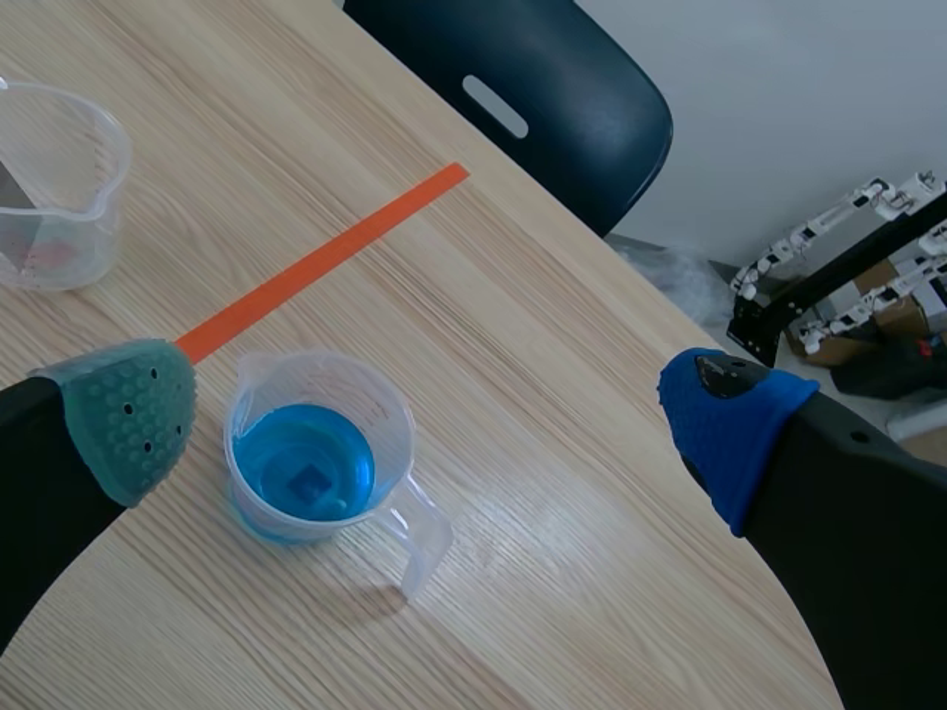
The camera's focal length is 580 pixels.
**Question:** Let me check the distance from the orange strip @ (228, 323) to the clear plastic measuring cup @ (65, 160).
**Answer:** ~5.4 inches.

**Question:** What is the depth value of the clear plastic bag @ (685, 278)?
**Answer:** ~71.4 inches.

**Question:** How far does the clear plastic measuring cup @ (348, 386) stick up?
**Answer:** ~3.4 inches.

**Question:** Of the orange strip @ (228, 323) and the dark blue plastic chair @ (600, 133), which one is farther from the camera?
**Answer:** The dark blue plastic chair.

